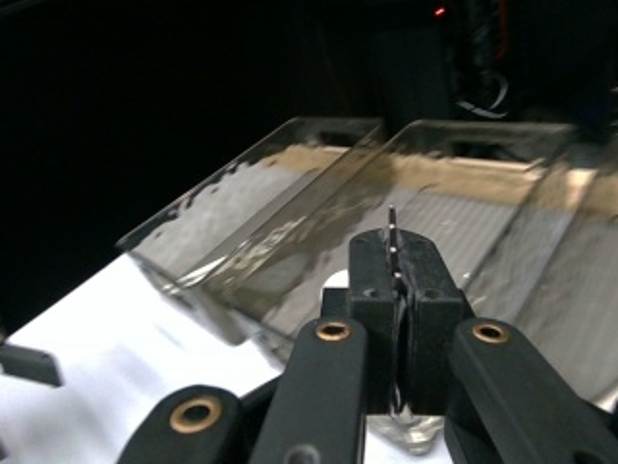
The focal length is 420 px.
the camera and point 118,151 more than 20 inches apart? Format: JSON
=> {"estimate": true}
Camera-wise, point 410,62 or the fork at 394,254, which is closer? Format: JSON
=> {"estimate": "fork at 394,254"}
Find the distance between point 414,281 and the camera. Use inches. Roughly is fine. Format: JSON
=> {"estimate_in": 3}
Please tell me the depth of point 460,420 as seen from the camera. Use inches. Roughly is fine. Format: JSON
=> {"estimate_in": 3}
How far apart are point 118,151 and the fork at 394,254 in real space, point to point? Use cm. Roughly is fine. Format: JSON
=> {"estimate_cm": 105}
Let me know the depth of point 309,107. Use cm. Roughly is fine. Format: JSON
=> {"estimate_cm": 145}
